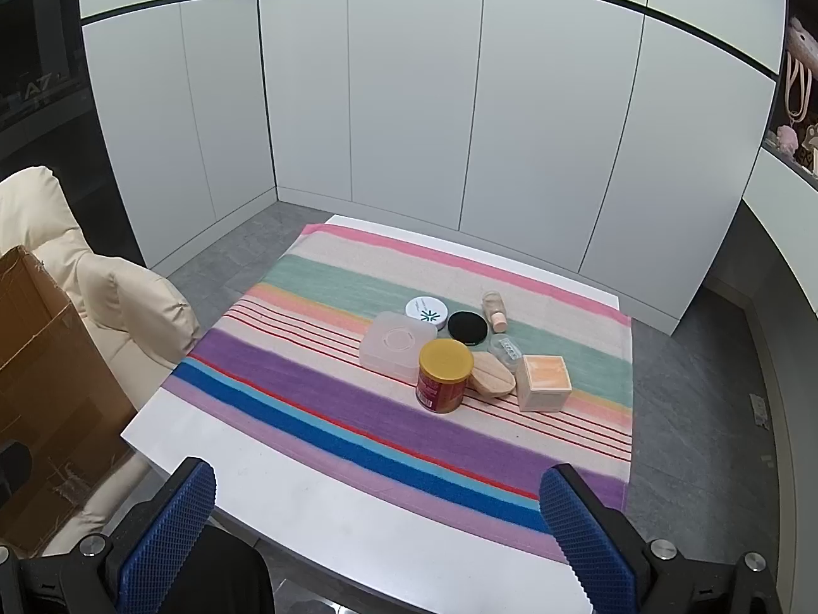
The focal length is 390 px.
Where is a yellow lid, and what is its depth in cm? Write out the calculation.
Location: (448, 362)
Opposite edges: (419, 361), (473, 361)
Apparent size = 473 - 419 = 54 px
Actual size ≈ 5.7 cm
Depth = focal length * actual size / apparent size = 390 * 5.7 / 54 = 41.2 cm
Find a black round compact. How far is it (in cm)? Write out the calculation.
Location: (466, 325)
Opposite edges: (448, 318), (486, 336)
Apparent size = sqrt((486 - 448)^2 + (336 - 318)^2) = 42 px
Actual size ≈ 5.5 cm
Depth = focal length * actual size / apparent size = 390 * 5.5 / 42 = 51.1 cm
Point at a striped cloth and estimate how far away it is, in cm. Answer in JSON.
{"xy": [276, 368], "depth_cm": 46.4}
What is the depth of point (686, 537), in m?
0.684
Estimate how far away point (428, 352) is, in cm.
40.2
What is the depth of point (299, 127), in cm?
139.9
